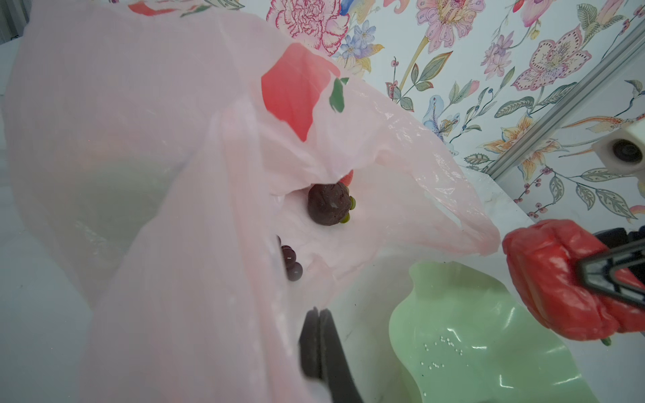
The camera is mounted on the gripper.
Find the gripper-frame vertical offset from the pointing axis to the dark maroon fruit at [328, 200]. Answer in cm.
Down 4.3 centimetres
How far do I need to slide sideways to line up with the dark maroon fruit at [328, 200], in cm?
Right 1.4 centimetres
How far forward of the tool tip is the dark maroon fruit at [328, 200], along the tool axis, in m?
0.188 metres
